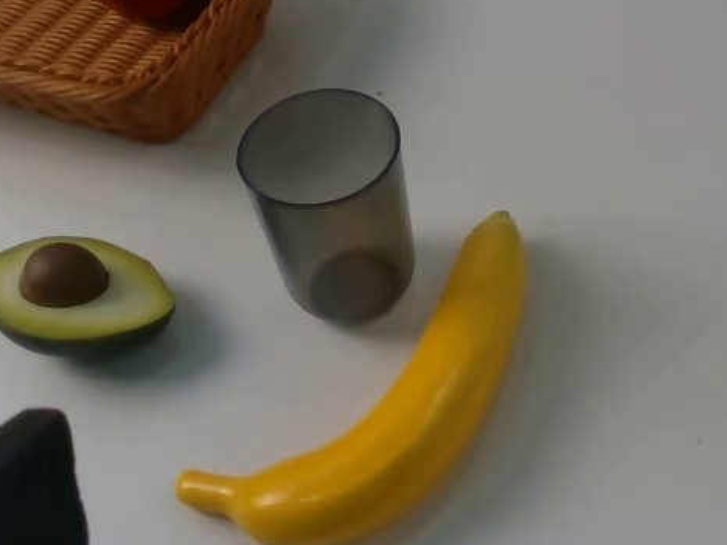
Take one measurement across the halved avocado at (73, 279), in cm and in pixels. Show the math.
Physical size ≈ 5.0 cm
Edges: (73, 238), (73, 354)
Apparent size = 354 - 238 = 116 px
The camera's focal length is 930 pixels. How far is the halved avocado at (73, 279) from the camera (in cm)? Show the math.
Distance = focal length × physical size / apparent size = 930 × 5.0 / 116 = 40.1 cm
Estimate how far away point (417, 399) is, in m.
0.355
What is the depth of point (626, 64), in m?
0.529
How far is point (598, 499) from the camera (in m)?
0.369
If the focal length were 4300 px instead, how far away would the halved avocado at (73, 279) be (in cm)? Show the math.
Distance = focal length × physical size / apparent size = 4300 × 5.0 / 116 = 185.3 cm
